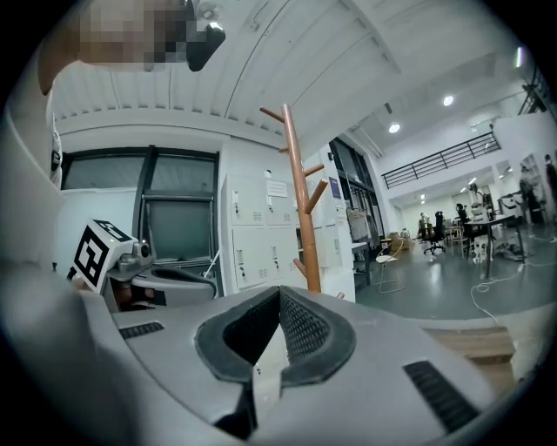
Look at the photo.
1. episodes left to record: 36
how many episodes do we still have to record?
There are 36 episodes left to record.
2. Estimate the distance that separates the point located at [300, 205] and the point at [323, 154]. Measure in metres.
2.9 m
3. What is the depth value of the point located at [300, 205], in metres?
0.3 m
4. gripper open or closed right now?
can't tell for sure
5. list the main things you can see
wooden coat rack, lockers, windows, chairs, tables, railing, black-and-white marker
6. How far from the camera would you say the point at [323, 154] is, in metres?
2.7 m
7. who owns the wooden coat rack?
Can't tell who owns the coat rack from a photo.
